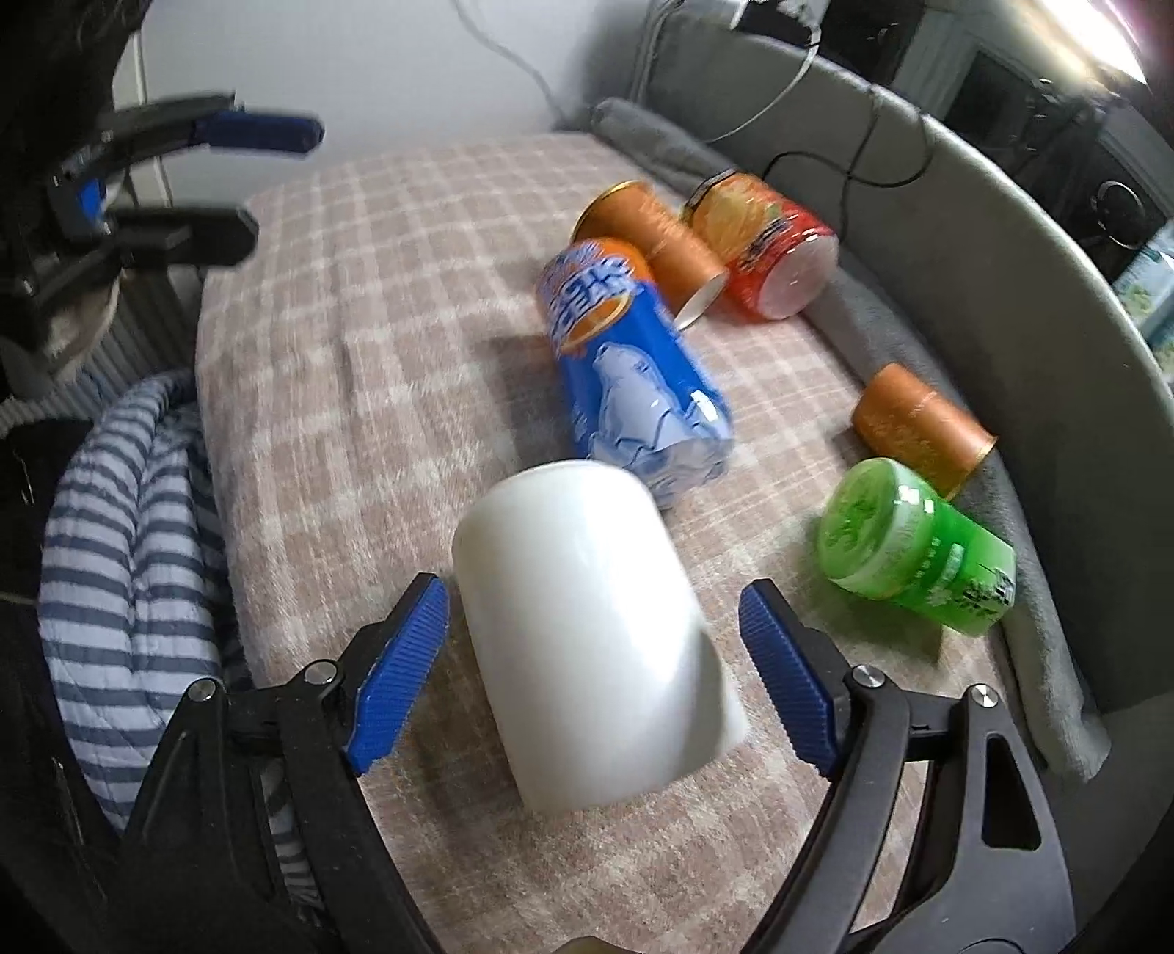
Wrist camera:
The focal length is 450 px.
Which would a lidar pulse from the camera bounce back from later: the white cup or the green jar?
Options: the white cup | the green jar
Answer: the green jar
To make the green jar as far from the camera as the orange juice can near (x=780, y=256), which way would the green jar need to move, away from the camera or toward the camera?
Options: away from the camera | toward the camera
Answer: away from the camera
Horizontally speaking, is the green jar between the blue Arctic Ocean can near (x=646, y=409) and the right edge of the image?
Options: no | yes
Answer: yes
For someone standing opposite the camera and facing it, is the green jar to their left or right of the white cup?
Options: left | right
Answer: left
If a second camera were placed far out along the first camera's view direction, facing back at it, which object would it see as closer, the orange juice can near (x=780, y=256) or the blue Arctic Ocean can near (x=646, y=409)?
Options: the blue Arctic Ocean can | the orange juice can
Answer: the orange juice can
If the lens is focused on the white cup, should I tell the photographer to turn the focus nearer or farther to sharpen the blue Arctic Ocean can near (x=646, y=409)?
Options: farther | nearer
Answer: farther
